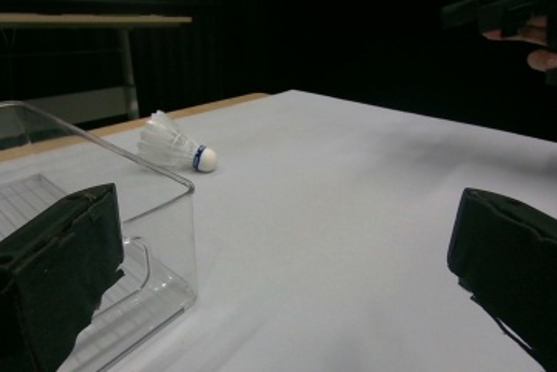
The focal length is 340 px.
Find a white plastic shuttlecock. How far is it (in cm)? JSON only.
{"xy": [166, 146], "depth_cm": 34.9}
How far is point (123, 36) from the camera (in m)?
1.829
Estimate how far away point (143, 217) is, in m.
0.148
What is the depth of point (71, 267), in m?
0.071
